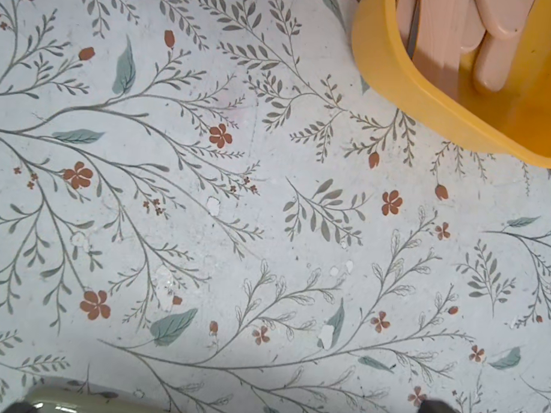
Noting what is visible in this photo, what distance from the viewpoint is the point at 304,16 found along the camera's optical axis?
0.853 feet

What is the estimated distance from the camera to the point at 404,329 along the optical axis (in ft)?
0.972

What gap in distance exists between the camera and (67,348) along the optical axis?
0.242 metres

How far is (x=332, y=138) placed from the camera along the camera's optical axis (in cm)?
27.2

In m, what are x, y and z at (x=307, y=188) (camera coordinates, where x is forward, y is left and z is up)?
(0.270, -0.019, 0.011)

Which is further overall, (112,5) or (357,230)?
(357,230)

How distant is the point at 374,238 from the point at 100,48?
209 mm

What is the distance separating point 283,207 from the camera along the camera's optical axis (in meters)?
0.267

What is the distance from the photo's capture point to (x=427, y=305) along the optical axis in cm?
29.9

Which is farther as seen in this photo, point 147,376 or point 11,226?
point 147,376

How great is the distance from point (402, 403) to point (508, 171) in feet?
0.565

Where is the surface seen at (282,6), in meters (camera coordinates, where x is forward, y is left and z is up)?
(0.256, -0.003, 0.119)

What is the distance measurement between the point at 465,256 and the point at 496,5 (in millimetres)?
156

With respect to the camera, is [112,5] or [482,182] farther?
[482,182]

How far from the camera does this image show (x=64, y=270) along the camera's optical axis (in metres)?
0.238

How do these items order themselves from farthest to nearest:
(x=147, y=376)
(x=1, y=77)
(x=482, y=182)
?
(x=482, y=182)
(x=147, y=376)
(x=1, y=77)

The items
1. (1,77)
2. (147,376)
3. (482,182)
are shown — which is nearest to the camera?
(1,77)

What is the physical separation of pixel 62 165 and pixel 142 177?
4.7 cm

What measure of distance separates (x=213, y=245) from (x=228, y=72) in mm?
103

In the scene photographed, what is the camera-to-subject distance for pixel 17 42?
0.220 m

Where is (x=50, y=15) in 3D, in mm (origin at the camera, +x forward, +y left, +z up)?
(223, 132, 105)

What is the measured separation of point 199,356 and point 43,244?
0.118m

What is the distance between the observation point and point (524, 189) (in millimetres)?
309
